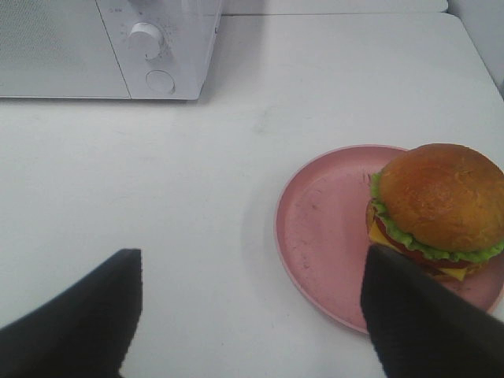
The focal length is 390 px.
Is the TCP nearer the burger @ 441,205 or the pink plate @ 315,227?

The burger.

